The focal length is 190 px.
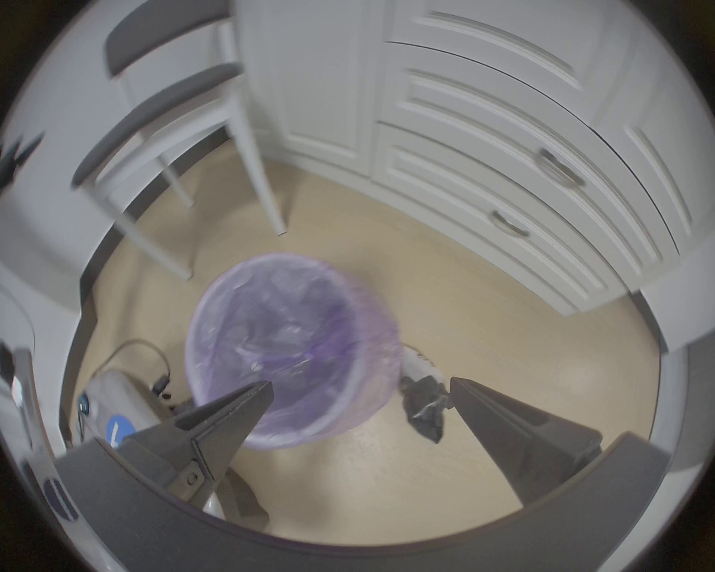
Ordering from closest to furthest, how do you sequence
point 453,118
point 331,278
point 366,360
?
point 366,360, point 331,278, point 453,118

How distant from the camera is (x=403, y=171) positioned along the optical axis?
1.490 ft

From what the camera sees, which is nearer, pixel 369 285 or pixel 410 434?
pixel 410 434

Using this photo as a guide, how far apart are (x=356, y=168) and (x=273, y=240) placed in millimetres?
331

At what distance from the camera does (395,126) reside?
35.9 centimetres

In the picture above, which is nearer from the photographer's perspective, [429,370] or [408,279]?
[429,370]

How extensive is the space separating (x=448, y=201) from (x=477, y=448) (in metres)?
0.620

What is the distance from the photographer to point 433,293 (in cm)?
48.6

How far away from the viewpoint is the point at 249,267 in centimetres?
23.6

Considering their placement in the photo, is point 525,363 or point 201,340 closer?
point 201,340

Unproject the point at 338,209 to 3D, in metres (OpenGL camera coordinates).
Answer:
(-0.059, 0.247, -0.594)

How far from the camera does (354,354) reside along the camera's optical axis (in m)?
0.202

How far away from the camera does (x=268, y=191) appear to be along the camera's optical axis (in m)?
0.409

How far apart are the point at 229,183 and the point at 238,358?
771mm

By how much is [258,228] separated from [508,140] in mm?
680

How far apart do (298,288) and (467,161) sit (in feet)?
1.391

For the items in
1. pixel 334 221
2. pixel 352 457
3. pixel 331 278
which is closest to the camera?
pixel 331 278

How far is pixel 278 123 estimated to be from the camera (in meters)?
0.515

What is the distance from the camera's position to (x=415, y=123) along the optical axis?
0.328 metres

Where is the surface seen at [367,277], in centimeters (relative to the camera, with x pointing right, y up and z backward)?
(2.7, 2.2, -50.1)

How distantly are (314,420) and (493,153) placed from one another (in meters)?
0.521

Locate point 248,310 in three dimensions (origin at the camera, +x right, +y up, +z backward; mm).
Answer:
(-168, -37, -273)

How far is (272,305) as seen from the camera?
289mm
